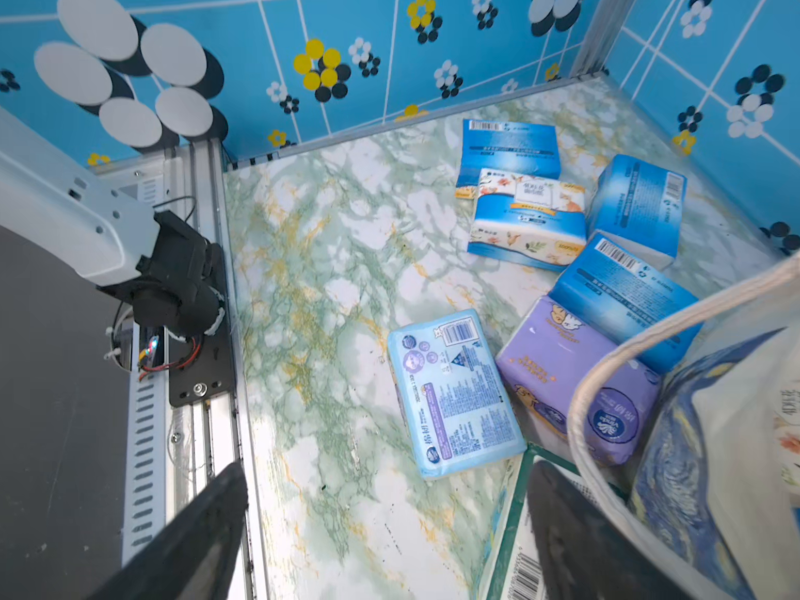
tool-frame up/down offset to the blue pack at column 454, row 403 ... down by 159 mm
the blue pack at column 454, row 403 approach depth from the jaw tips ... 191 mm
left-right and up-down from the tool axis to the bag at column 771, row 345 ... right by 205 mm, then down by 21 mm
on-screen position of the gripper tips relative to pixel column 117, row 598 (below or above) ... above
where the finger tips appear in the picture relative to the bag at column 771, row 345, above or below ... below
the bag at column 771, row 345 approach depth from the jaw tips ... 88 mm
